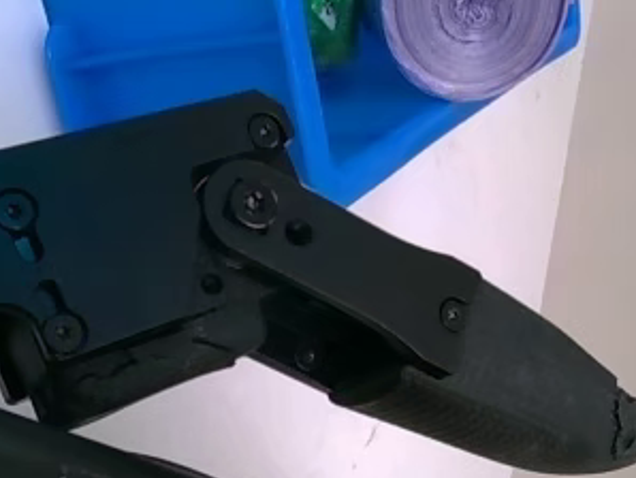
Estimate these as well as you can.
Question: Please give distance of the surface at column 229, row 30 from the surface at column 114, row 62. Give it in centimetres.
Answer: Just about 3.4 centimetres.

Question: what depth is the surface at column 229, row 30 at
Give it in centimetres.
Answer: That's 18.1 centimetres.

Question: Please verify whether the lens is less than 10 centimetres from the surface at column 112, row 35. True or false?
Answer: False.

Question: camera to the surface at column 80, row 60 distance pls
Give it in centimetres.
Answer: Around 20.2 centimetres.

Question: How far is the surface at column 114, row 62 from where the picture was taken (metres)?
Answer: Close to 0.199 metres.

